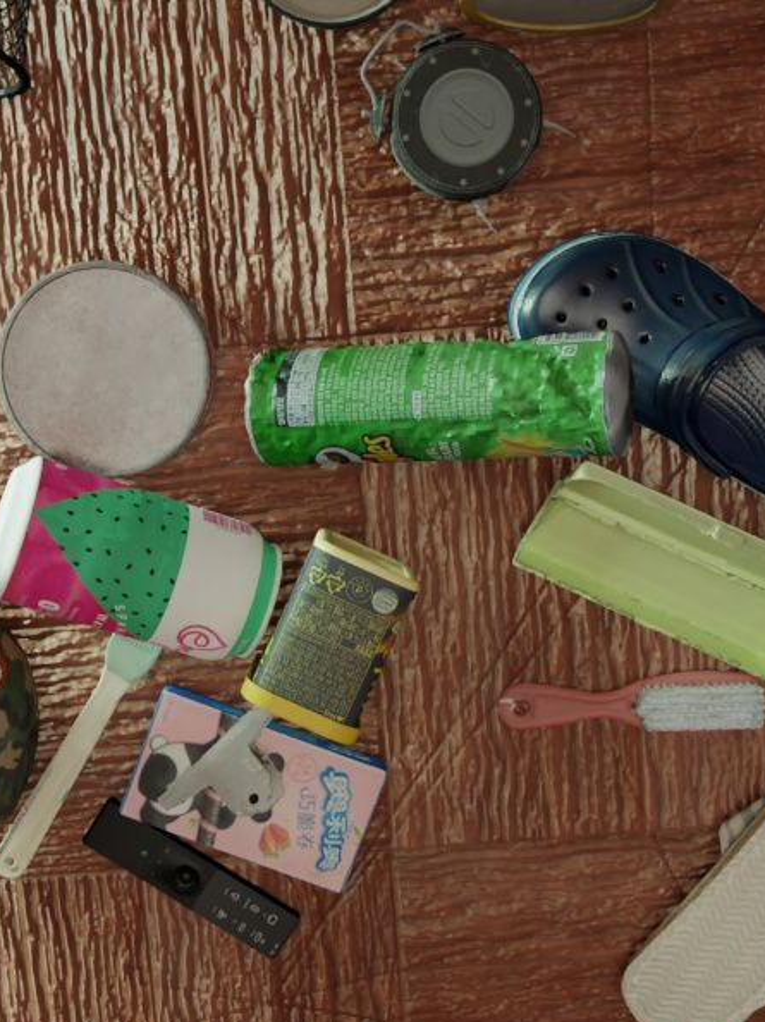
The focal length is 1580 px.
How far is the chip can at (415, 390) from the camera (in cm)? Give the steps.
Edges: (243, 410), (631, 395)
Physical size across the line of sight ≈ 22.6 cm
Apparent size = √((631 − 243)² + (410 − 395)²) = 388 px
Depth = focal length × physical size / apparent size = 1580 × 22.6 / 388 = 92.0 cm
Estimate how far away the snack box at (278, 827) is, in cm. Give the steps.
Edges: (141, 747), (368, 828)
Physical size across the line of sight ≈ 15.5 cm
Apparent size = √((368 − 141)² + (828 − 747)²) = 241 px
Depth = focal length × physical size / apparent size = 1580 × 15.5 / 241 = 101.6 cm
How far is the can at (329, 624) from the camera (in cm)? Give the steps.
Edges: (375, 550), (294, 725)
Physical size across the line of sight ≈ 11.6 cm
Apparent size = √((375 − 294)² + (725 − 550)²) = 193 px
Depth = focal length × physical size / apparent size = 1580 × 11.6 / 193 = 95.0 cm
